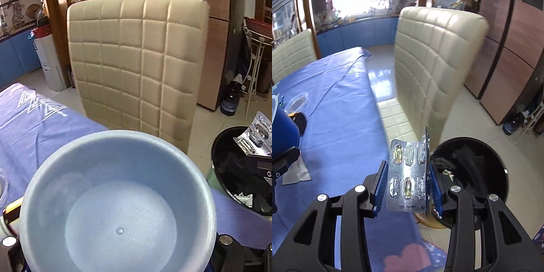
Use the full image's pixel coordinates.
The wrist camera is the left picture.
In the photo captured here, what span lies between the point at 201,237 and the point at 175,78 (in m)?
0.329

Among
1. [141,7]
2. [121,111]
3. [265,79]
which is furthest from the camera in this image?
[265,79]

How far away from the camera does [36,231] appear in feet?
0.221

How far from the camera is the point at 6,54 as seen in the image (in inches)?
85.43

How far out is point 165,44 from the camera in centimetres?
32.9

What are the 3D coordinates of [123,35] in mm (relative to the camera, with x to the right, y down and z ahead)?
(-24, -232, 387)

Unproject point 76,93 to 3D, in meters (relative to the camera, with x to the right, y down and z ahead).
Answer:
(-0.638, -0.477, 1.937)

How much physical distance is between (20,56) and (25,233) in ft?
10.471

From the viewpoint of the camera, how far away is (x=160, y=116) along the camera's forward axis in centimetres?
43.6

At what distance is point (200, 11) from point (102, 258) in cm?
35.6

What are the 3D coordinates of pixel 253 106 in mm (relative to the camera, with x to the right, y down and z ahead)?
(1194, -327, 1631)

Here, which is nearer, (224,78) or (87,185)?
(87,185)

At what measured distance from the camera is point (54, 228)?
0.081 metres

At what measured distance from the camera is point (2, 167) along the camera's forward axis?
251 millimetres

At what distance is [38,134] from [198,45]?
12.76 inches

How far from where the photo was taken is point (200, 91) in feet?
4.929

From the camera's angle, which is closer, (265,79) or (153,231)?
(153,231)

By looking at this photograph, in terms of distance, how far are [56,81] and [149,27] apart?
191.5 cm

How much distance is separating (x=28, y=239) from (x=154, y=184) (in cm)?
6.9

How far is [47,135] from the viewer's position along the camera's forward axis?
0.300 metres

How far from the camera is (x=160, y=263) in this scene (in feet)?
0.251

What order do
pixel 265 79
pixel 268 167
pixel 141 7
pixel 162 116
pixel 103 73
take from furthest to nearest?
1. pixel 265 79
2. pixel 103 73
3. pixel 162 116
4. pixel 141 7
5. pixel 268 167

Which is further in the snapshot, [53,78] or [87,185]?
[53,78]
